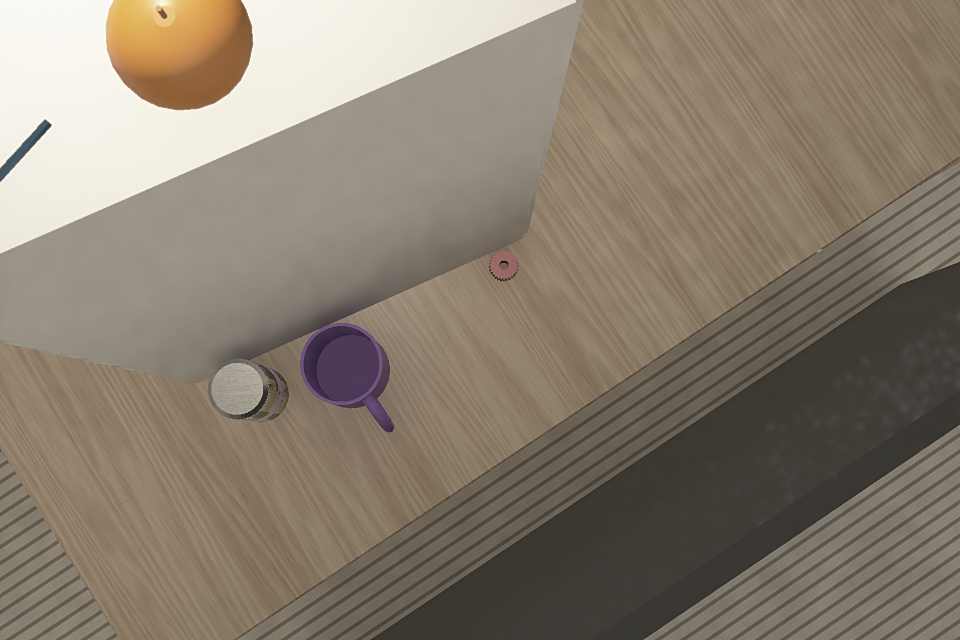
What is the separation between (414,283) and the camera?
127.2 cm

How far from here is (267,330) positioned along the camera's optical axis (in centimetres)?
115.5

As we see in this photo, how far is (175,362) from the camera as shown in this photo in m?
1.10

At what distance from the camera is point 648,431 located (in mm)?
2060

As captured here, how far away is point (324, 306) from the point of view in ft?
3.82

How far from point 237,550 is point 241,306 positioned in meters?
0.37

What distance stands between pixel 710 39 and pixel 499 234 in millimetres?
314

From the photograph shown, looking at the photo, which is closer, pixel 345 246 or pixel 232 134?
pixel 232 134

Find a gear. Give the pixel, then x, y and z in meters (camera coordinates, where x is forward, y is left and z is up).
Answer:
(508, 261), at (1.279, -0.028, 0.056)

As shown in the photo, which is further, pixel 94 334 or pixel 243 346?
pixel 243 346

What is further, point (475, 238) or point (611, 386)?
point (611, 386)

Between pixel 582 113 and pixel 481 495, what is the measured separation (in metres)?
0.88

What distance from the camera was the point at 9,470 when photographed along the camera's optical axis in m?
2.05

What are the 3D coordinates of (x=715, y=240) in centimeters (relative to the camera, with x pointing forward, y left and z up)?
(130.0, -23.1, 7.8)

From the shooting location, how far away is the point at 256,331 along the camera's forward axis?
3.720 feet

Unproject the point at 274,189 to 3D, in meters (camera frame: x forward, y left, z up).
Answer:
(0.696, 0.108, 0.068)

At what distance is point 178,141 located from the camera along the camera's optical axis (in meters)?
0.60

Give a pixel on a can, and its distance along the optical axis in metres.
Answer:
(247, 391), 1.150 metres

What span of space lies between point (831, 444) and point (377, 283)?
40.9 centimetres
